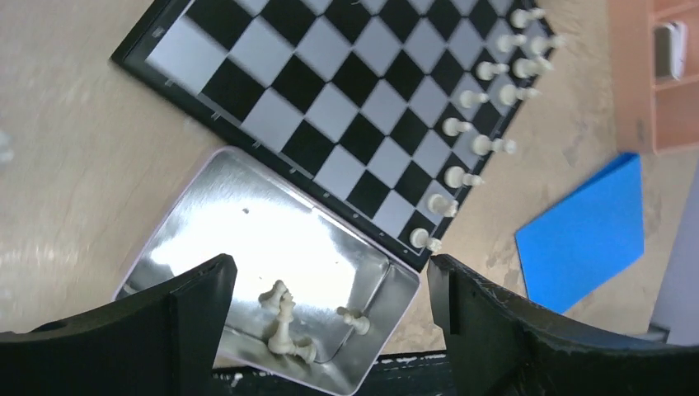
- L/R of the white pawn at column 455, row 127 w.r.t. gripper: right
- the board at column 324, row 82 lateral offset from jaws: left 14 millimeters
- fingertip plane to the white pawn at column 455, row 127: 175 millimeters
